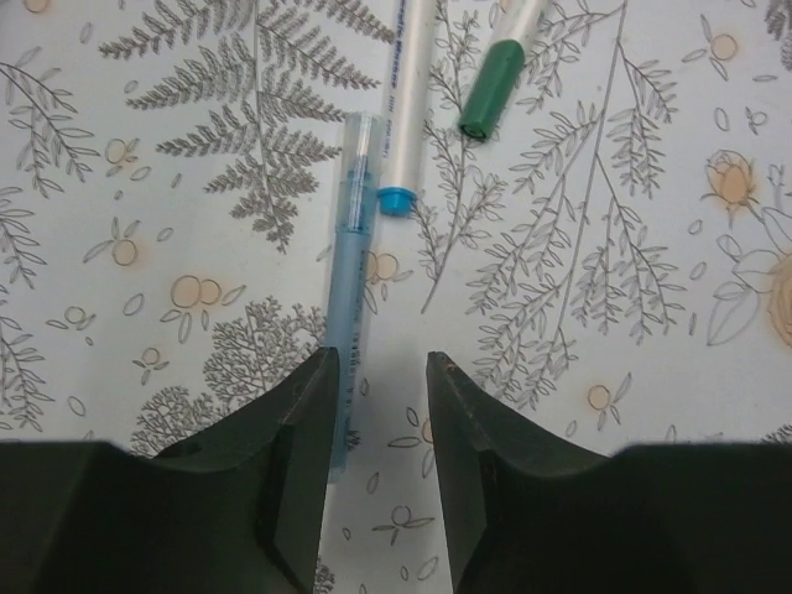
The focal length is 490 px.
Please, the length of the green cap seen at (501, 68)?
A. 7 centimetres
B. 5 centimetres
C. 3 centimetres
C.
